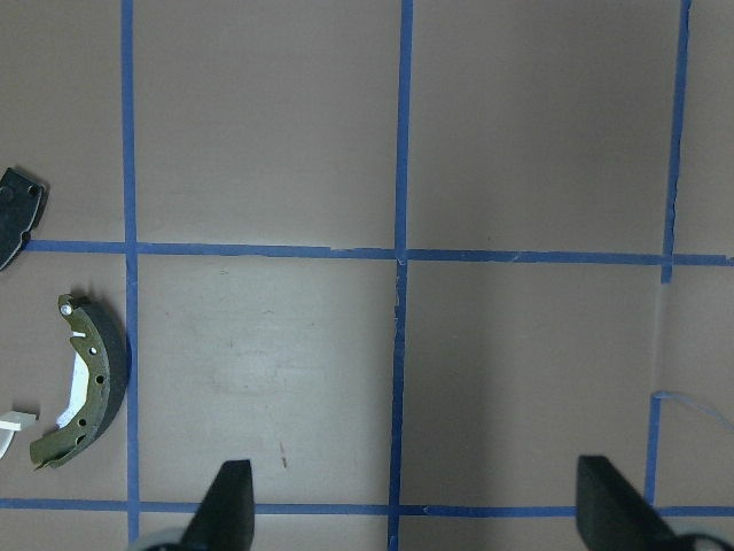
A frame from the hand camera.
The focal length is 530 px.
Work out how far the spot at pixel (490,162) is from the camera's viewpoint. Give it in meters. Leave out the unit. 0.473
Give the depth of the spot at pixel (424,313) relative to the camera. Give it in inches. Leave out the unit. 19.0
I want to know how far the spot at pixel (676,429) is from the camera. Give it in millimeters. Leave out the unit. 498
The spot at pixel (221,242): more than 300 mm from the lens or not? yes
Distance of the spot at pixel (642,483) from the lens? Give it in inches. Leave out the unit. 19.7
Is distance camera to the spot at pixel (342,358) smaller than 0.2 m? no
